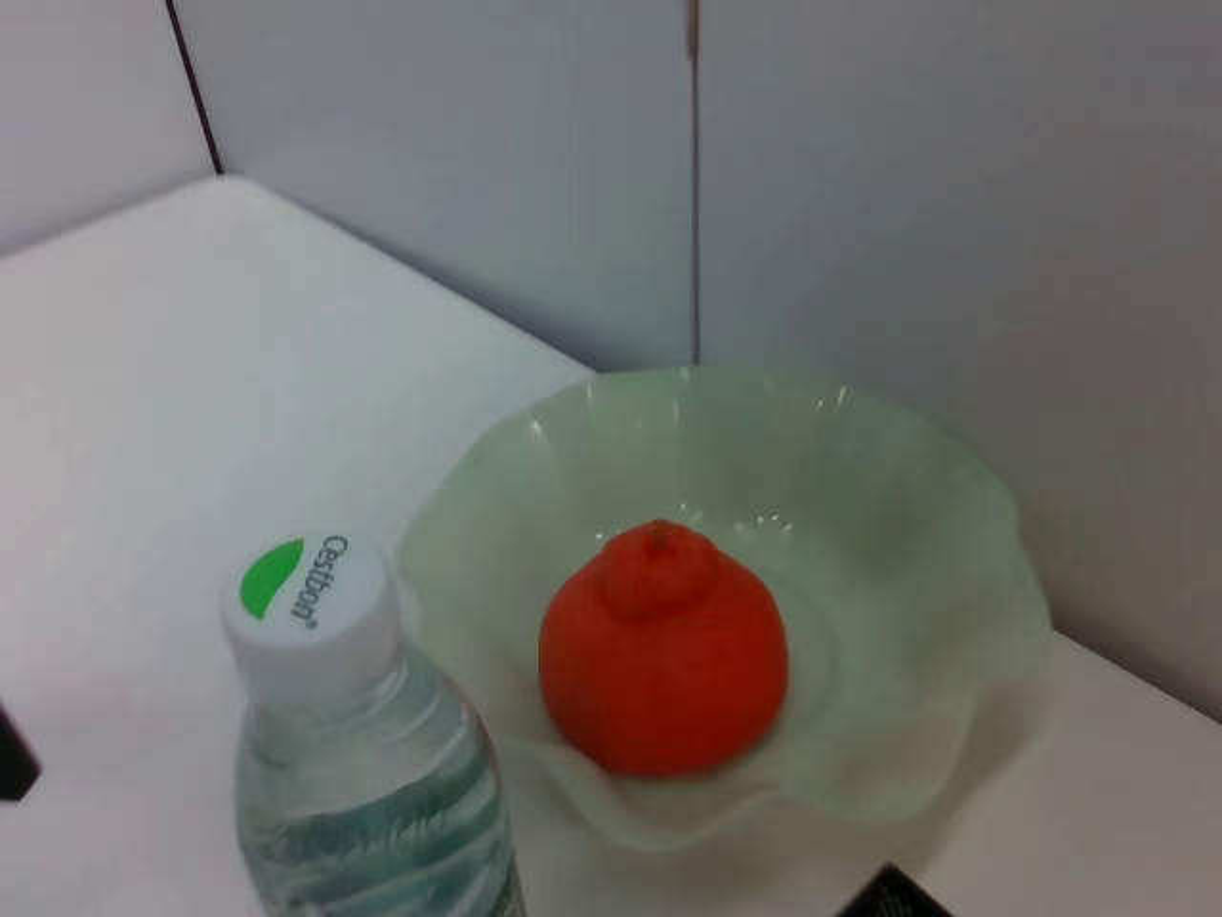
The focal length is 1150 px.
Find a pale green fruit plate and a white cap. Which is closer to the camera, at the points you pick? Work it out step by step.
Pale green fruit plate: at (875, 530), depth ≈ 45.2 cm
White cap: at (312, 610), depth ≈ 22.9 cm
Compare the depths: 22.9 < 45.2
Closer to the camera: white cap
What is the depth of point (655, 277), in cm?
53.3
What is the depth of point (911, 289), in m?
0.433
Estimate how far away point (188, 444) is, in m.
0.557
